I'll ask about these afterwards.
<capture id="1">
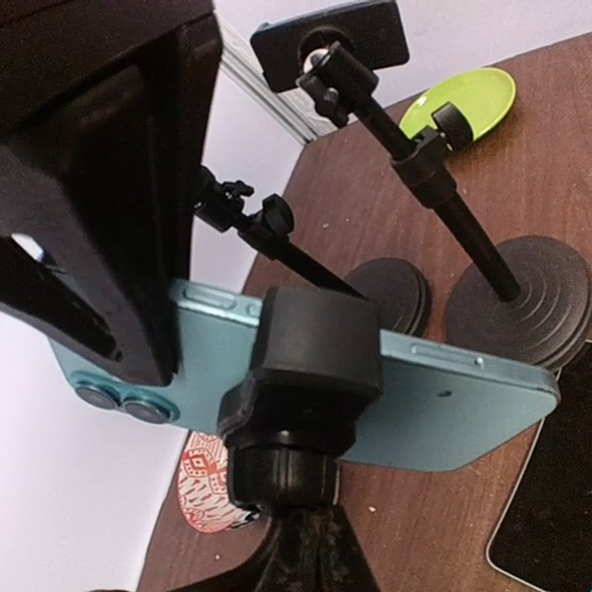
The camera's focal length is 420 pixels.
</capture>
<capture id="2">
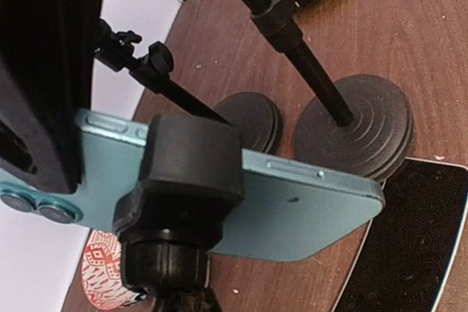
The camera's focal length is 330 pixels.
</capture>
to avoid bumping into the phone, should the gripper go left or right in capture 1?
left
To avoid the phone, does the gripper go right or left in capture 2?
left
